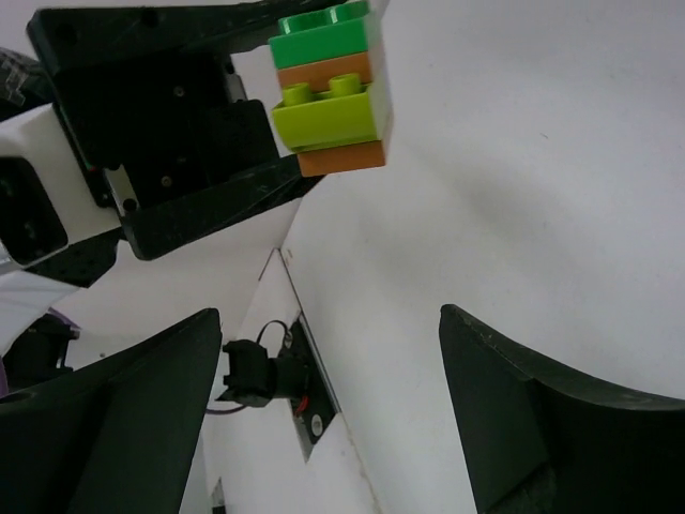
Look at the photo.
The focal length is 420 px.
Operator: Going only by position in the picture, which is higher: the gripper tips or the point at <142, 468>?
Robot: the gripper tips
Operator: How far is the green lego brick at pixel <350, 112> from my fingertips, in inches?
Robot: 2.7
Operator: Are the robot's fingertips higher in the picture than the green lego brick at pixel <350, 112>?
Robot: no
